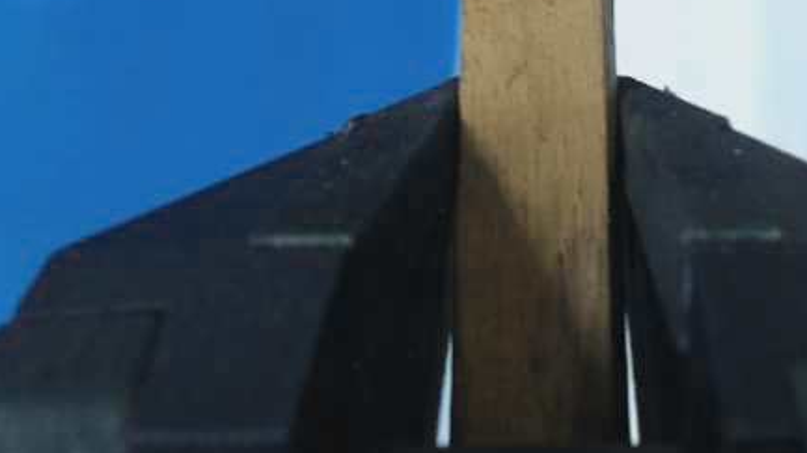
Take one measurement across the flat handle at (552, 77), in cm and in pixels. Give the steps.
Actual span ≈ 1.7 cm
Edges: (460, 80), (611, 76)
Apparent span = sqrt((611 - 460)^2 + (80 - 76)^2) = 151 px
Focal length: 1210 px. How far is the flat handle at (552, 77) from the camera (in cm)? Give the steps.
Depth = focal length * actual span / apparent span = 1210 * 1.7 / 151 = 13.6 cm
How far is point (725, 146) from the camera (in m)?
0.11
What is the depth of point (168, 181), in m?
0.33
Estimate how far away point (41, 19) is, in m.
0.36
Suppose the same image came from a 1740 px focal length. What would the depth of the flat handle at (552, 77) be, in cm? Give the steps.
Depth = focal length * actual span / apparent span = 1740 * 1.7 / 151 = 19.6 cm
